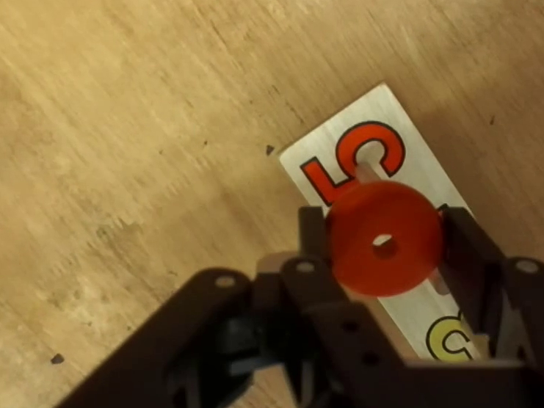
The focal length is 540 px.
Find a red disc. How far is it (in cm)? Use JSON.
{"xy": [373, 209], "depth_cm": 15.8}
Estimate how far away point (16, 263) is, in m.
0.247
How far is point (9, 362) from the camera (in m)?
0.257
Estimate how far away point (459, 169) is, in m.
0.232
